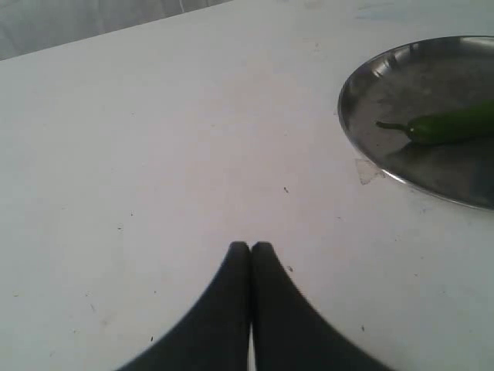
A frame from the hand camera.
the plate at column 432, row 170 ahead of fingertips along the gripper's pointing direction:
17.8 cm.
fingers to the pepper at column 455, row 123 forward along the gripper's axis:
19.9 cm.
the plate at column 432, row 170 side relative to gripper (left/right):
Right.
gripper lateral delta to the pepper at column 455, row 123:
Right: 16.5 cm.
